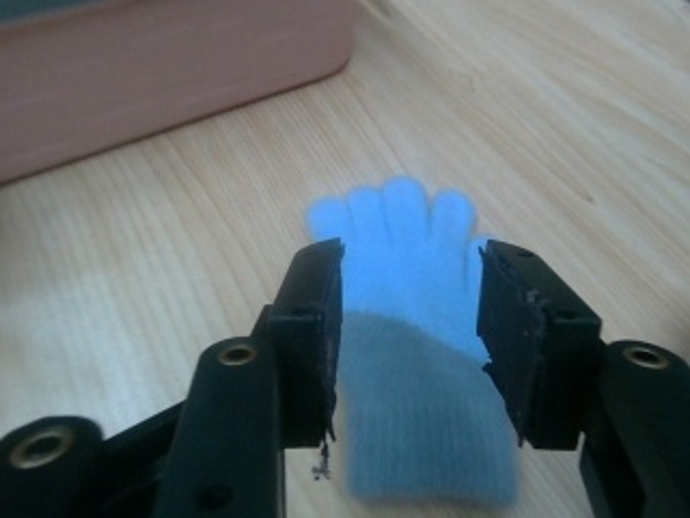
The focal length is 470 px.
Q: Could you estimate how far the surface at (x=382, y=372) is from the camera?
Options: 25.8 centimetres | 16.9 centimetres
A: 16.9 centimetres
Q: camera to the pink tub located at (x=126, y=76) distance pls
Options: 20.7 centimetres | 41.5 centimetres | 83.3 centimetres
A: 20.7 centimetres
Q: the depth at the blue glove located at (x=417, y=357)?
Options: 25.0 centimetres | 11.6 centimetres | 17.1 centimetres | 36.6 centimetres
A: 17.1 centimetres
